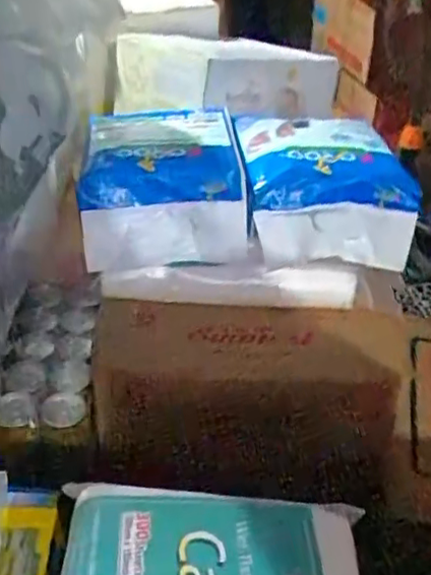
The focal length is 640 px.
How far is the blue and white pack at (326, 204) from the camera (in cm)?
73.7
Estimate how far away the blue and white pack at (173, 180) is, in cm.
74.7
